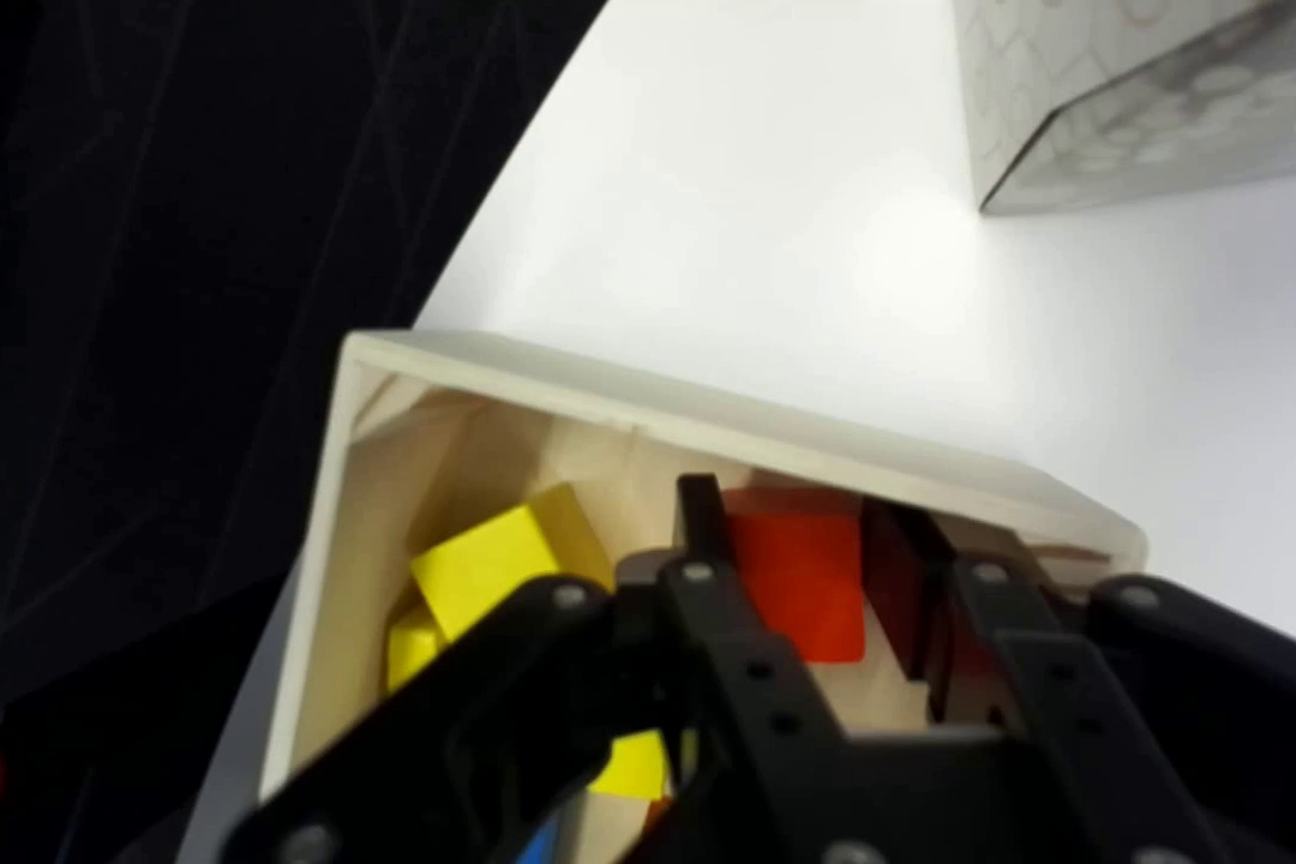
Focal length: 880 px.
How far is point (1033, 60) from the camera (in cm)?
12.9
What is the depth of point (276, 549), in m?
1.105
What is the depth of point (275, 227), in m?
1.055
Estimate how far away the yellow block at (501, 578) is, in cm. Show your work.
Real size ≈ 3.8 cm
Opposite edges: (432, 613), (592, 533)
Apparent size = √((592 - 432)² + (613 - 533)²) = 179 px
Depth = focal length · real size / apparent size = 880 · 3.8 / 179 = 18.7 cm
